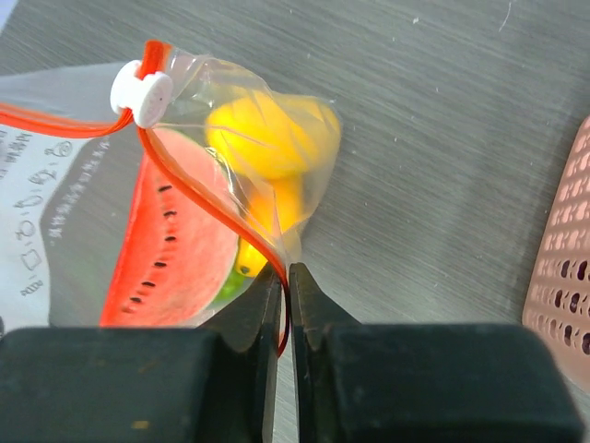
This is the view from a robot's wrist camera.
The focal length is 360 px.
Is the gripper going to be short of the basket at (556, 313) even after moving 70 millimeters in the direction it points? No
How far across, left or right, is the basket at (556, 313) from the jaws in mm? 206 millimeters to the right
